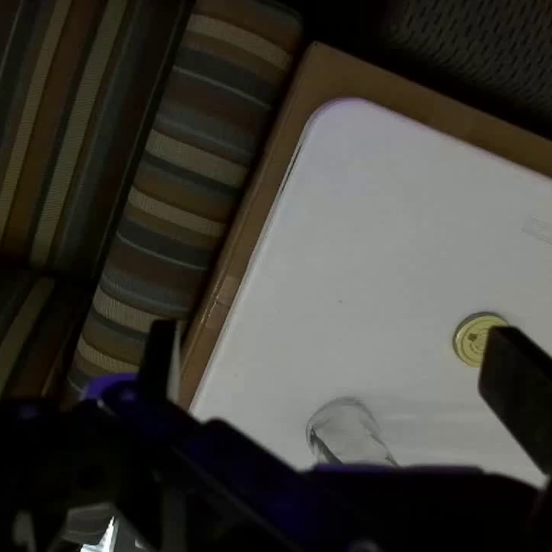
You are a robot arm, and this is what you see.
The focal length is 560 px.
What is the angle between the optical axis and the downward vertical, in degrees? 17
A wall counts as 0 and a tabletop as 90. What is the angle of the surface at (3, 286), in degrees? 20
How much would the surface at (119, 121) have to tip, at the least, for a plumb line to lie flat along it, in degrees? 89
